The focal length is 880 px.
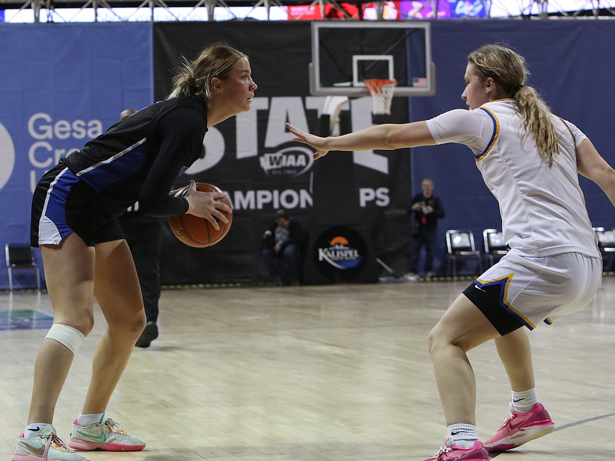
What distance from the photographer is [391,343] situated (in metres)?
7.41

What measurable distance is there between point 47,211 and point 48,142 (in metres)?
12.1

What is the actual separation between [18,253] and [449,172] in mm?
7801

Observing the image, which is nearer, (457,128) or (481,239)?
(457,128)

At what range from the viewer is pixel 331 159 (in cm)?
1506

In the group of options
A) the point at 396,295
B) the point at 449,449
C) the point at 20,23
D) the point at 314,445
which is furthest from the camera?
the point at 20,23

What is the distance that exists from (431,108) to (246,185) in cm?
370

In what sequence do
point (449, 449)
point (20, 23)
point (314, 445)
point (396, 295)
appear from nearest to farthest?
point (449, 449) → point (314, 445) → point (396, 295) → point (20, 23)

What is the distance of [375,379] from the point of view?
18.6ft

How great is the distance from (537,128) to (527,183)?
215mm

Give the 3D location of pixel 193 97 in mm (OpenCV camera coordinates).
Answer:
(-469, -547, 3593)

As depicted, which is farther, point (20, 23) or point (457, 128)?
point (20, 23)

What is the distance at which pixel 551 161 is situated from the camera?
3317mm

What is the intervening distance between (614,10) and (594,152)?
615 inches

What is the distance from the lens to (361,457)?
3659mm

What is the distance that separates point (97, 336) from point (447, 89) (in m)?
9.86

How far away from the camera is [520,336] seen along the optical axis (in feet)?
12.0

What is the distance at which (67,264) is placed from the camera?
3.45 metres

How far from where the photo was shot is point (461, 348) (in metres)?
3.31

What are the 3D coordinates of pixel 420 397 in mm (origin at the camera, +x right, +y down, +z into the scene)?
(645, 954, 5019)

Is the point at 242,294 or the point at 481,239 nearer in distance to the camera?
the point at 242,294

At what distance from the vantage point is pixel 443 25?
16228mm

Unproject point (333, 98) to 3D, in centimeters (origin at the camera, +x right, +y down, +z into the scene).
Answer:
(46, -230, 1530)
